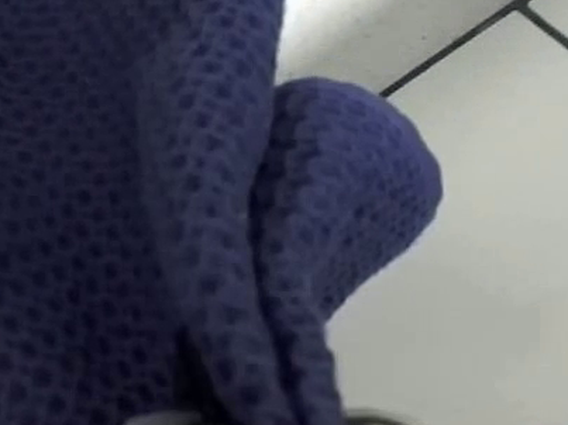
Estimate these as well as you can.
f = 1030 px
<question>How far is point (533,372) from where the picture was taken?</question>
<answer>I'd estimate 453 mm.</answer>
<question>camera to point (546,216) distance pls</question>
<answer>I'd estimate 489 mm.</answer>
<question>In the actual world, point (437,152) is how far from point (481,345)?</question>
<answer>The distance is about 102 mm.</answer>
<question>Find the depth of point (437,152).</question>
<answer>Somewhere near 519 mm.</answer>
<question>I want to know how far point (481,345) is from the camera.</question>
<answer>Looks like 464 mm.</answer>
